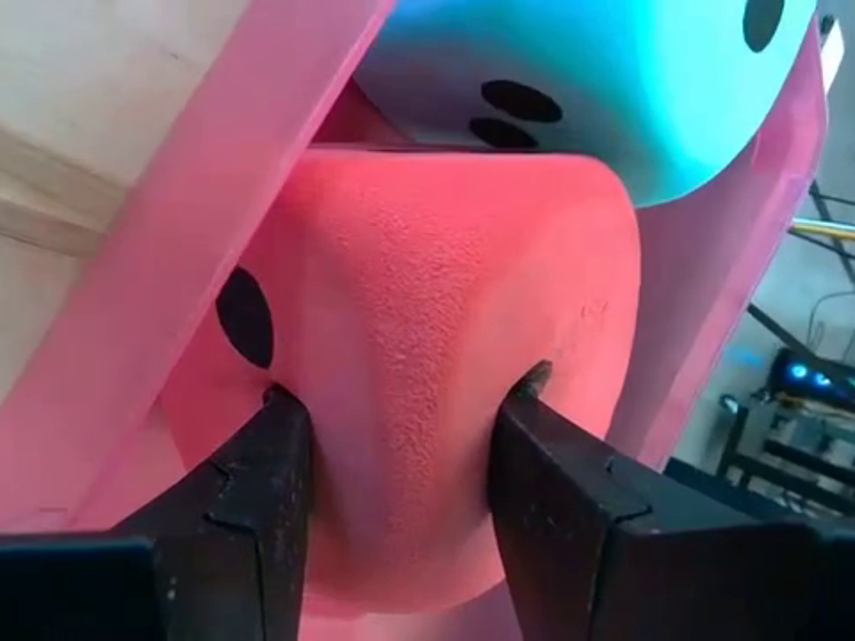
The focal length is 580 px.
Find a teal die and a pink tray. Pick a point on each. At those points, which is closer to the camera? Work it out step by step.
Teal die: pixel (586, 89), depth ≈ 10.4 cm
Pink tray: pixel (211, 267), depth ≈ 8.3 cm
Depths: 8.3 < 10.4
Answer: pink tray
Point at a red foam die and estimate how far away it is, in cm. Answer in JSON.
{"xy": [442, 357], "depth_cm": 7.9}
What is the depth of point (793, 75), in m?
0.19
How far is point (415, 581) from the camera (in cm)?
9.1
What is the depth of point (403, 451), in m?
0.08
